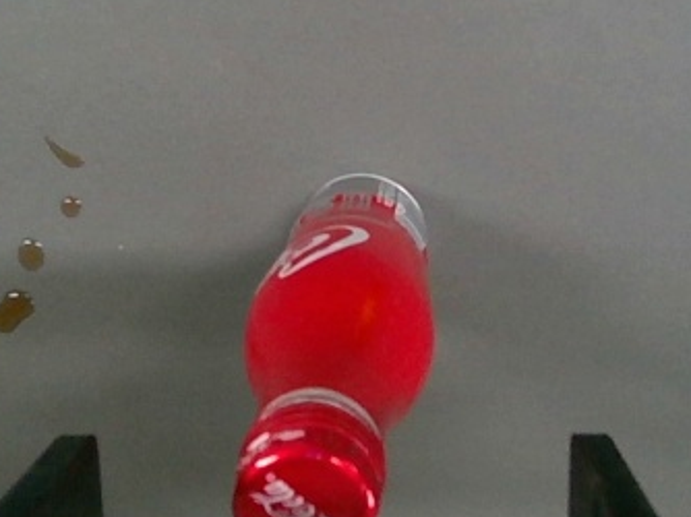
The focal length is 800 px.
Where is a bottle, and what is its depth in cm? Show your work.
Pixel: (340, 329)
Edge pixels: (247, 366), (422, 380)
Span in the image = √((422 − 247)² + (380 − 366)²) = 176 px
Actual span ≈ 4.2 cm
Depth = focal length × actual span / span in the image = 800 × 4.2 / 176 = 19.1 cm
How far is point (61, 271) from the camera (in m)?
0.33
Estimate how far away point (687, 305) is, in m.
0.33
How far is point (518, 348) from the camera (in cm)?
33.1
